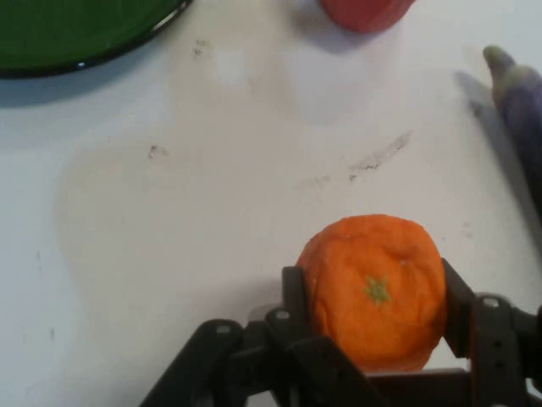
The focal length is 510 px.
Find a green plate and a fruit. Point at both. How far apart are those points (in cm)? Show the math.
Green plate: pixel (49, 37), depth ≈ 30.3 cm
Fruit: pixel (373, 269), depth ≈ 15.4 cm
Gap in the image plane ≈ 19.9 cm
Depth gap = 30.3 − 15.4 = 14.9 cm
Total distance = √(gap in the image plane² + depth gap²) = √(19.9² + 14.9²) = 24.9 cm
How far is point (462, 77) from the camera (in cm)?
32.9
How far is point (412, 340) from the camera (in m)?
0.147
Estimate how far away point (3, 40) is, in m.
0.301
